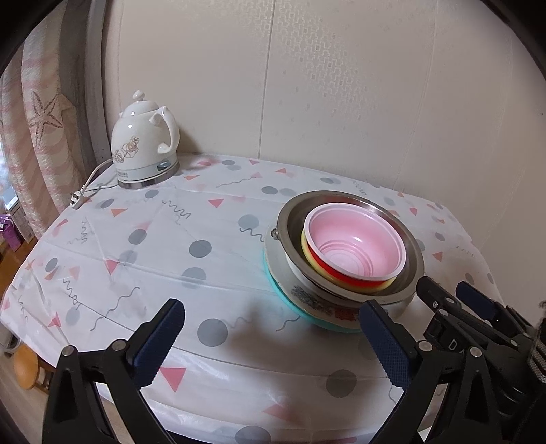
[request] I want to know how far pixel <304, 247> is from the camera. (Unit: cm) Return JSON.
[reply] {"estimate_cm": 20}
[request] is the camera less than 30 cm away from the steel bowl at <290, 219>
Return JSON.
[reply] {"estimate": true}
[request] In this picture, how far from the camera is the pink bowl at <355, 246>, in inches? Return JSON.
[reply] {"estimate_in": 10}
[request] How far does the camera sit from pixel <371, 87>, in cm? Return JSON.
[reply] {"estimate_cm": 35}
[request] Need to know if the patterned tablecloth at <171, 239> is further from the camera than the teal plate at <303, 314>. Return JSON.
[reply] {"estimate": true}
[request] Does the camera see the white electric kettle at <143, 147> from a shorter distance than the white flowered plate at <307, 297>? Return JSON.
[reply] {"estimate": false}
